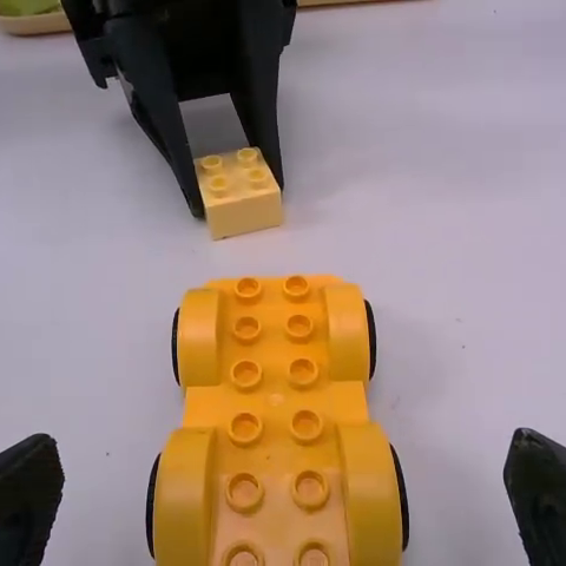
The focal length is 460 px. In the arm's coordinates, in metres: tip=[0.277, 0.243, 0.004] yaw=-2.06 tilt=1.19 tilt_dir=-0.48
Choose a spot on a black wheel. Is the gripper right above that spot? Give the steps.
Black wheel: pixel (407, 519)
Spot straight below the gripper: (283, 494)
Error right in the image ≈ 0.030 m
Error up in the image ≈ -0.005 m
Image right, in the arm's axes = (cos(yaw), sin(yaw)) = (cos(-2.06), sin(-2.06)) = (-0.470, -0.883)
Image up, in the arm's axes = (-sin(yaw), cos(yaw)) = (0.883, -0.470)
Move = error right × image right + error up × image up = 0.030 × (-0.470, -0.883) + (-0.005) × (0.883, -0.470) = (-0.019, -0.024) m
New position = tip + move = (0.277, 0.243) + (-0.019, -0.024) = (0.258, 0.219) m
Distance to move = √((-0.019)² + (-0.024)²) = 0.031 m
Lined up (within 0.02 m)? 0.031 ≥ 0.02, so no
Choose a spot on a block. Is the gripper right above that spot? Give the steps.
Block: pixel (242, 195)
Spot straight below the gripper: (283, 494)
Error right in the image ≈ -0.016 m
Error up in the image ≈ 0.119 m
Image right, in the arm's axes = (cos(yaw), sin(yaw)) = (cos(-2.06), sin(-2.06)) = (-0.470, -0.883)
Image up, in the arm's axes = (-sin(yaw), cos(yaw)) = (0.883, -0.470)
Move = error right × image right + error up × image up = -0.016 × (-0.470, -0.883) + 0.119 × (0.883, -0.470) = (0.113, -0.042) m
New position = tip + move = (0.277, 0.243) + (0.113, -0.042) = (0.390, 0.201) m
Distance to move = √(0.113² + (-0.042)²) = 0.121 m
Lined up (within 0.02 m)? 0.121 ≥ 0.02, so no
